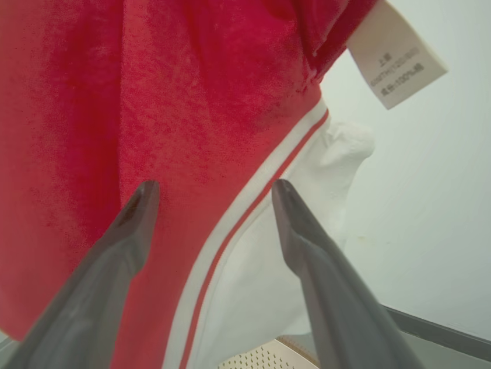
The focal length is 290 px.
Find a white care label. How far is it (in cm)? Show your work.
Position in the image: (396, 62)
Endpoints: (363, 79), (417, 32)
Apparent size = sqrt((417 - 363)^2 + (79 - 32)^2) = 72 px
Actual size ≈ 3.0 cm
Depth = focal length * actual size / apparent size = 290 * 3.0 / 72 = 12.1 cm
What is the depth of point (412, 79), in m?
0.120
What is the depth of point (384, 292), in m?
0.604
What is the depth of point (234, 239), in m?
0.140
